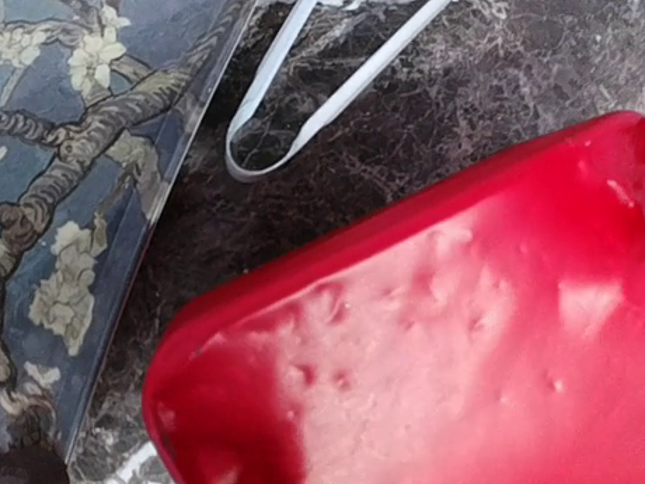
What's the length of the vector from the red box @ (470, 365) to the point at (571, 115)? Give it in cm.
15.0

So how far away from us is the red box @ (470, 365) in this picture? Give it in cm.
11.6

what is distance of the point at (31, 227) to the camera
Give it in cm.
14.1

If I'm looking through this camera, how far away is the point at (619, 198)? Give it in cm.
13.0

